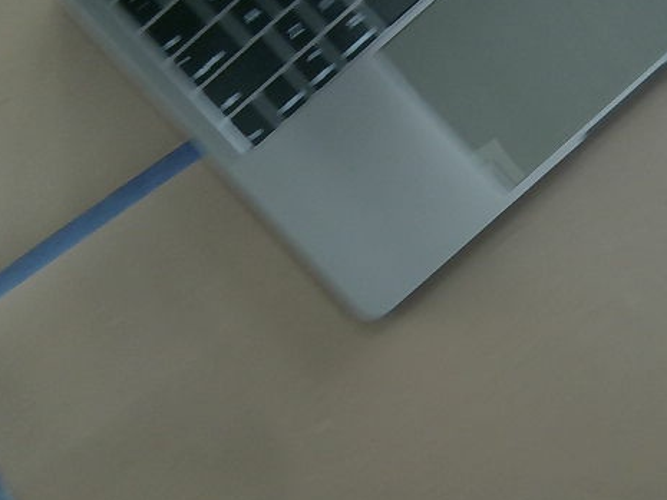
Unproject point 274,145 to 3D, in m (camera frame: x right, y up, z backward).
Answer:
(-0.025, 0.046, -0.295)

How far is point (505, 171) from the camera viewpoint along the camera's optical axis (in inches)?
11.26

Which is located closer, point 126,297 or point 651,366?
point 651,366

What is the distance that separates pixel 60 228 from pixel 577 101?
0.235m

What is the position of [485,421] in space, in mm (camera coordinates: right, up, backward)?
(65, -74, -281)

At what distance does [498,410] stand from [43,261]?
21.0 cm

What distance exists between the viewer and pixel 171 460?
0.291 m

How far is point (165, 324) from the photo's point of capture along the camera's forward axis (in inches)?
11.74

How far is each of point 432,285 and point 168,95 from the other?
0.143 m

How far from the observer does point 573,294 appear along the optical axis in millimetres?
282

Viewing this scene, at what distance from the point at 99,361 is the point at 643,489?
0.241 m

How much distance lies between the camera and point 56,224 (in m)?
0.307

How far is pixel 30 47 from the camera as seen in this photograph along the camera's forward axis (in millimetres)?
316

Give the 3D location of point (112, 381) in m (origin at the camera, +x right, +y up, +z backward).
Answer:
(-0.096, -0.058, -0.298)

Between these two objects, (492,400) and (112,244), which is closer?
(492,400)

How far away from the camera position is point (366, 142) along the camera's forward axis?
11.45 inches

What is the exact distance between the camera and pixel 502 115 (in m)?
0.288

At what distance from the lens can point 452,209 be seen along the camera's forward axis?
0.286 meters

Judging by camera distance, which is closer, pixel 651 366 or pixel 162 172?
pixel 651 366

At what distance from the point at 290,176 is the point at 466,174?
7.7 centimetres

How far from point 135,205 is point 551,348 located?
19.3cm
